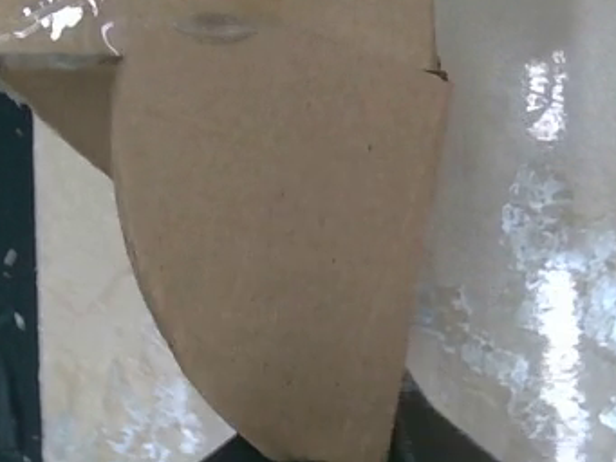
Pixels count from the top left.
(1) Which one is less deep in the scene, the point at 33,443 or the point at 53,38?
A. the point at 53,38
B. the point at 33,443
Solution: A
(2) Which has the larger distance to the camera, the point at 577,251 or the point at 11,123?
A. the point at 11,123
B. the point at 577,251
Solution: A
(3) What is the distance between the camera and the point at 532,286?
A. 24 centimeters
B. 39 centimeters
Solution: A
(4) The point at 4,325 and the point at 364,156: which of them is farther from the lens?
A. the point at 4,325
B. the point at 364,156
Solution: A
